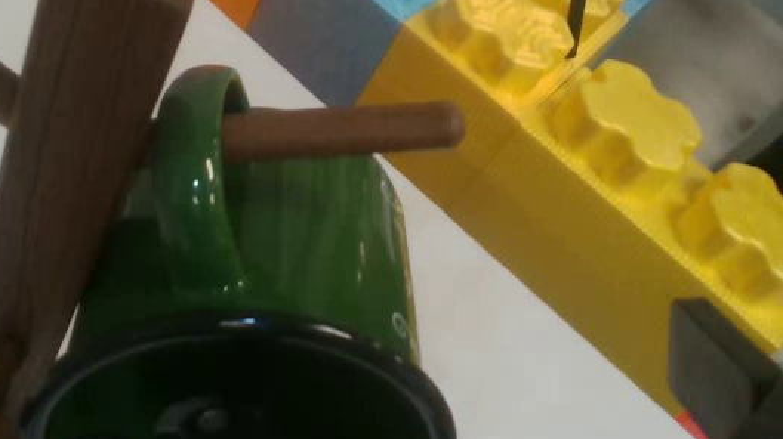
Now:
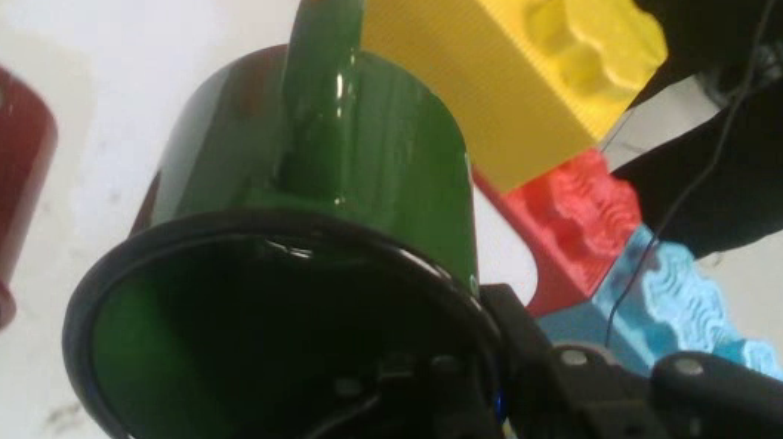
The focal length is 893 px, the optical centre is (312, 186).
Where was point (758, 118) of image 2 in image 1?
out of view
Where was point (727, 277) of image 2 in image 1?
out of view
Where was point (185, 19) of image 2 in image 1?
hidden
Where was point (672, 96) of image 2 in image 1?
out of view
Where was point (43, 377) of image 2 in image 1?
out of view
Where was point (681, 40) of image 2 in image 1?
out of view
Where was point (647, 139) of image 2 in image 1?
out of view
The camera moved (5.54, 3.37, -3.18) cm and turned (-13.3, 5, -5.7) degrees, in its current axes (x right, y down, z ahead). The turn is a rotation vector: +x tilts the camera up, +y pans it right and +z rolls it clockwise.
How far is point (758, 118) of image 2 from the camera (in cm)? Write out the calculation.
Same point in image 1: out of view, so can't triangulate
Estimated depth ≈ 102.5 cm
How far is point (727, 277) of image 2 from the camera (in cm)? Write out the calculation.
Same point in image 1: out of view, so can't triangulate
Estimated depth ≈ 186.6 cm
